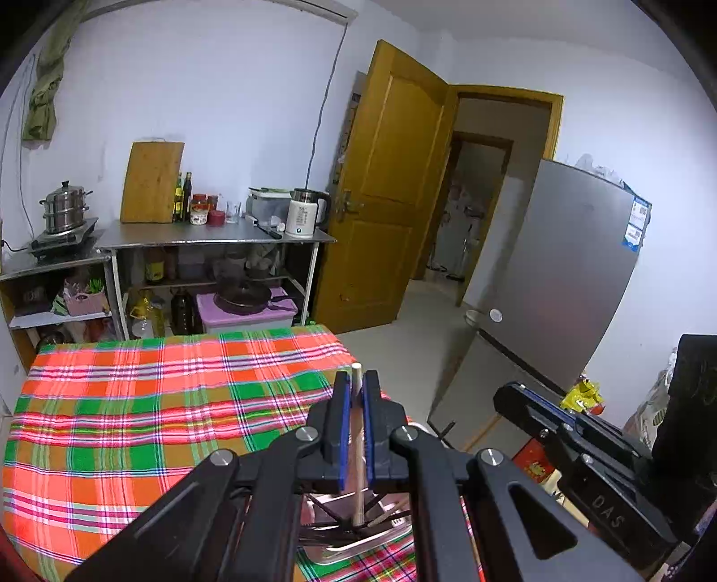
Q1. Calculate the distance from the spot at pixel (412, 267) to the spot at pixel (359, 432).
1) 49 ft 2) 25 ft 3) 13 ft 4) 7 ft
A1. 4

Q2. Calculate the distance from the spot at pixel (319, 188) to the spot at pixel (272, 279). Roughly is fine.
A2. 2 ft

Q3. Calculate the distance from the spot at pixel (200, 251) to the spot at pixel (350, 248).
1) 3 ft 2) 5 ft
A3. 1

Q4. Of the spot at pixel (359, 432) and the spot at pixel (200, 251), which lies nearer to the camera?
1) the spot at pixel (359, 432) 2) the spot at pixel (200, 251)
A4. 1

Q5. Estimate depth: the spot at pixel (272, 279).
1) 22 ft 2) 5 ft 3) 11 ft
A5. 2

Q6. the depth at the spot at pixel (350, 248)?
1) 5 ft 2) 3 ft
A6. 1

Q7. Range to the spot at pixel (412, 267)?
1) 4 ft 2) 7 ft
A7. 2

